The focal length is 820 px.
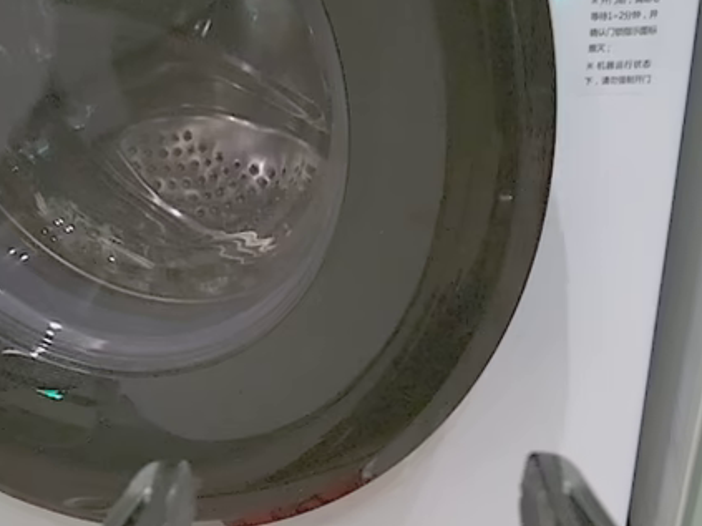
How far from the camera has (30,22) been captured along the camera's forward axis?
444mm

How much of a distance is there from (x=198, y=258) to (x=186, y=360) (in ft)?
0.204

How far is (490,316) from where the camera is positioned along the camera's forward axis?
389mm

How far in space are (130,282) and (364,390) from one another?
17.1 cm

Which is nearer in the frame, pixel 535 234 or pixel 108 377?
pixel 535 234

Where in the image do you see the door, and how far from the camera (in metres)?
(85, 118), 0.467 metres

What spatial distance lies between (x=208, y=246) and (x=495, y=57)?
0.215m

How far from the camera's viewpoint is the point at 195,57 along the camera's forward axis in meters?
0.433

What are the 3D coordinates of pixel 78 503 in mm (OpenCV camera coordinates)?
(-176, 157, 508)

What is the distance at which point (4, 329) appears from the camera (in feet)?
1.673

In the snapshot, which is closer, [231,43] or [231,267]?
[231,43]

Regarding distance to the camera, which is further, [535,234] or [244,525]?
[244,525]

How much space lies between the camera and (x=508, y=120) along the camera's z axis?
1.156ft

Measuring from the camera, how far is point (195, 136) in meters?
0.457

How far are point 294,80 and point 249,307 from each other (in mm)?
140

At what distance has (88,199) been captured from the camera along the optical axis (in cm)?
49.1

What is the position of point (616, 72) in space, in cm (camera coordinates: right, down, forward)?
(12.1, -8.5, 38.0)

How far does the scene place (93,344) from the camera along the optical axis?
20.40 inches
